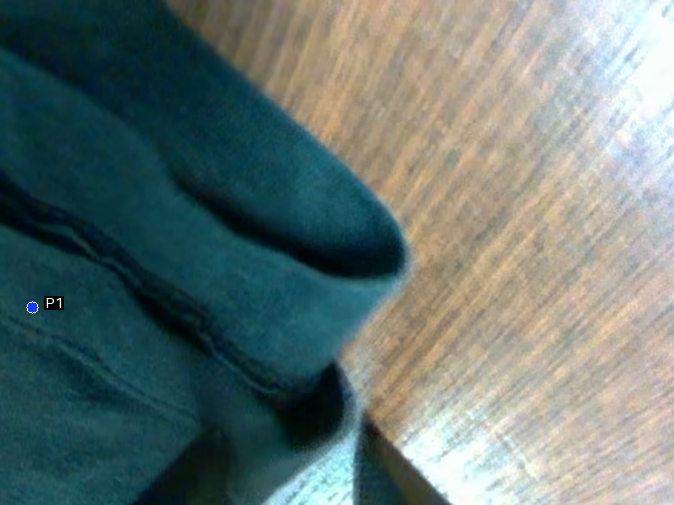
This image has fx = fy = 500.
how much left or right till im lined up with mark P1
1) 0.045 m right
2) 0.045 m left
2)

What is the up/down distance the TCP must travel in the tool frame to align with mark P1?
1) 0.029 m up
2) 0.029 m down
1)

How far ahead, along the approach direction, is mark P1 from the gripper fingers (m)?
0.005 m

